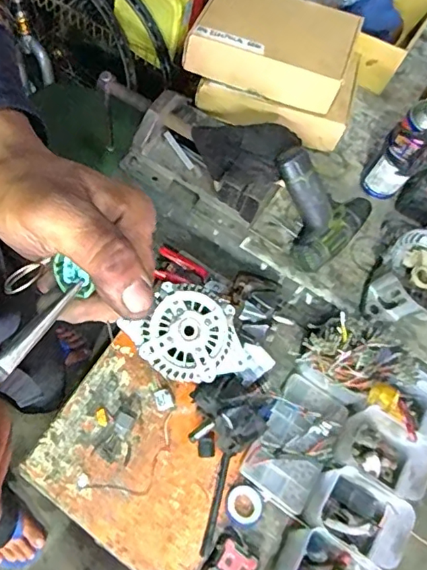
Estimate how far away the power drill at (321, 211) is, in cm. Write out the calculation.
Edges: (277, 159), (362, 226)
Actual size ~ 17.3 cm
Apparent size = sqrt((362 - 277)**2 + (226 - 159)**2) = 108 px
Focal length ~ 510 px
Depth = focal length * actual size / apparent size = 510 * 17.3 / 108 = 81.7 cm
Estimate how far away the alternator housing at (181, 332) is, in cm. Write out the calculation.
Edges: (118, 326), (234, 326)
Actual size ~ 17.0 cm
Apparent size = 234 - 118 = 116 px
Depth = focal length * actual size / apparent size = 510 * 17.0 / 116 = 74.7 cm
